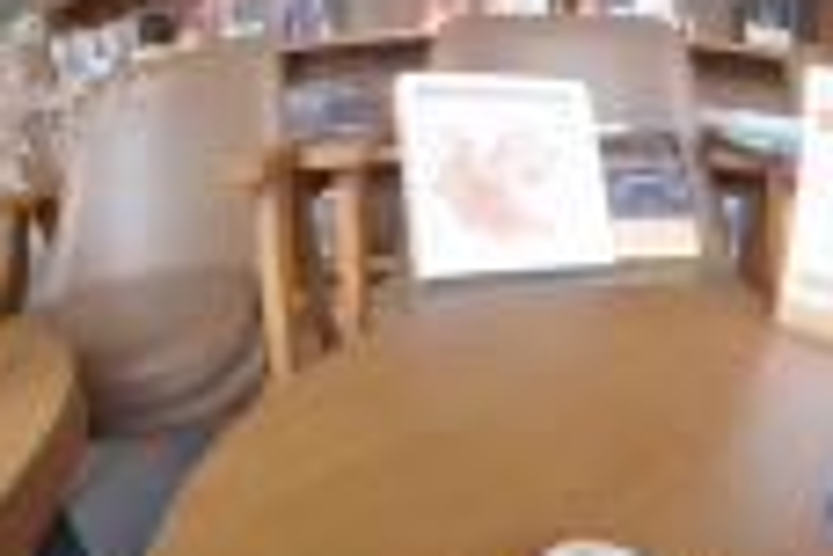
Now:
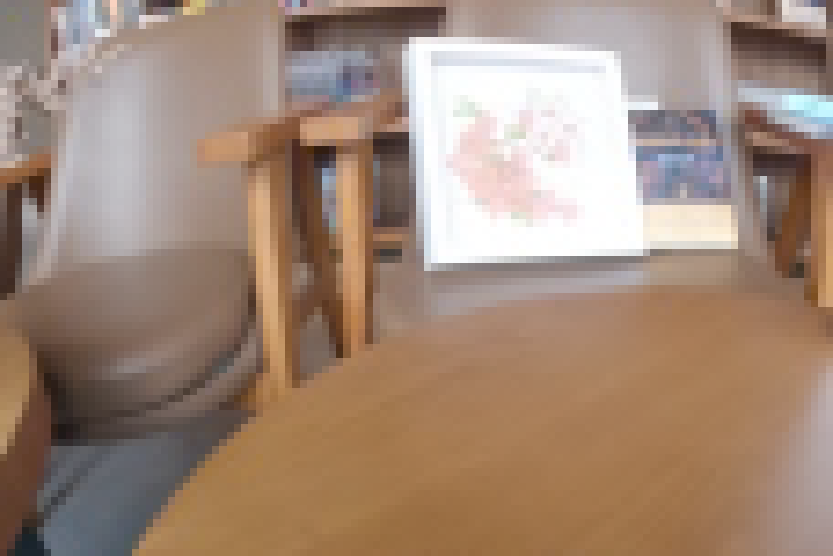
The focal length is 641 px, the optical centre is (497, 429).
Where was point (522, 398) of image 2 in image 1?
[502, 367]
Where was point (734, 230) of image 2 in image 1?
[697, 241]
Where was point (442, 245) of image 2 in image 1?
[430, 259]
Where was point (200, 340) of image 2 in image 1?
[212, 347]
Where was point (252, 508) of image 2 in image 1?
[284, 448]
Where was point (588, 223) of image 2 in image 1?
[562, 237]
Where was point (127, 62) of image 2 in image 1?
[136, 89]
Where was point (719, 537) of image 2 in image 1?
[663, 459]
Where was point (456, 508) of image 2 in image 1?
[451, 442]
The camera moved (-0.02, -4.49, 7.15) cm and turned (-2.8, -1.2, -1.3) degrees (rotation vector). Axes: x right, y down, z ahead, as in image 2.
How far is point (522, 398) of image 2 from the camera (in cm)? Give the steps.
Match in image 1: (502, 367)
Lens distortion: small
With the camera's turn undone = (502, 367) rotated by (2.8, 1.2, 1.3) degrees = (517, 335)
Shift in y = 335 - 398 = -63 px
Pixels from centre = 335 - 429 = -94 px
Depth = (focal length * move down - pixels from centre * move ahead) / shift = (641 * (-4.49) - (-94) * 7.15) / (-63) = (-2878.09 - (-672.1)) / (-63) = -2205.99 / (-63) = 35.0 cm
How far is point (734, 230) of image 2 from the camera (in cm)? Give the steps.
Match in image 1: (697, 241)
Lens distortion: too large to triangulate
Depth: about 81.5 cm
